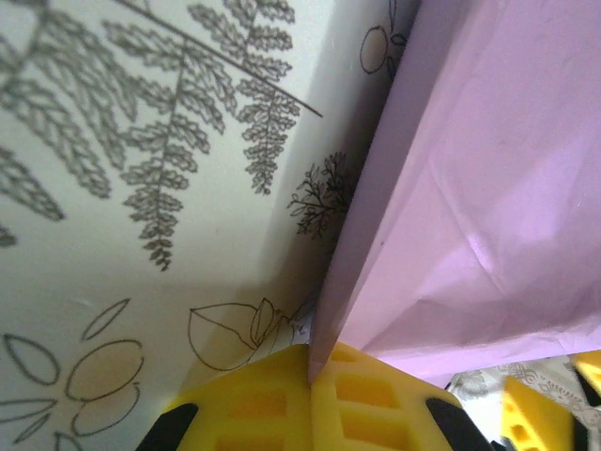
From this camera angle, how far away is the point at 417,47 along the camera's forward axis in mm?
64

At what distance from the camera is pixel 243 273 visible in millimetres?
65

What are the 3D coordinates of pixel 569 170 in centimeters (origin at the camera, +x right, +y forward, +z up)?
(9.5, 13.0, 2.0)

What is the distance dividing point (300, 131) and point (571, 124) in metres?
0.11

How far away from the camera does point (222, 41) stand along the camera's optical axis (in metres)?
0.04

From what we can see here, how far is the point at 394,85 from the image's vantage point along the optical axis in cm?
6.9

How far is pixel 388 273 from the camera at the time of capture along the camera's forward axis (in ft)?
0.34

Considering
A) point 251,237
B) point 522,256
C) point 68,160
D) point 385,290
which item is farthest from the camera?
point 522,256

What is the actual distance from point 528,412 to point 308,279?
238 millimetres

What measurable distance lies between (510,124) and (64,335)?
11.4 centimetres

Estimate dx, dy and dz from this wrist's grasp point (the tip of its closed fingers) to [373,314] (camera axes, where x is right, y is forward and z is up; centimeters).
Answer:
(1.8, 1.1, 0.9)

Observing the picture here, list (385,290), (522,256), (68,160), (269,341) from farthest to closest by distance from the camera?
(522,256) > (385,290) > (269,341) > (68,160)

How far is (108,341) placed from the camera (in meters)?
0.05

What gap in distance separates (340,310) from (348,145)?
32mm

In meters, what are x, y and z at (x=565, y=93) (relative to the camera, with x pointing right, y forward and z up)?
(0.078, 0.108, 0.040)

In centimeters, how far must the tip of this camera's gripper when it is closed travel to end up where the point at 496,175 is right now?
7.7

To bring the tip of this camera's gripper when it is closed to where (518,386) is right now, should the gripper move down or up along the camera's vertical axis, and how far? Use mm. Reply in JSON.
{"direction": "down", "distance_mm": 76}

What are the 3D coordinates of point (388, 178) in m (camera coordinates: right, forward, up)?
(0.015, 0.064, 0.008)

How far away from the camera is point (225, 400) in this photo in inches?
2.60

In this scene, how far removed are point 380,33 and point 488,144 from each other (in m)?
0.06

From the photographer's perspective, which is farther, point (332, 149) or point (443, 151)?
point (443, 151)

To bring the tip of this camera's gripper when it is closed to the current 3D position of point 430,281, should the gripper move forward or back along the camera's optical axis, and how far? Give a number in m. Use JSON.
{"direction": "forward", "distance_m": 0.019}

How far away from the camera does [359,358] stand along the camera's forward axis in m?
0.08

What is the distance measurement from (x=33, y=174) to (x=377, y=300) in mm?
87

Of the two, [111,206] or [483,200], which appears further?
[483,200]

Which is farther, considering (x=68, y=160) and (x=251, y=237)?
(x=251, y=237)

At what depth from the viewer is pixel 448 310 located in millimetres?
121
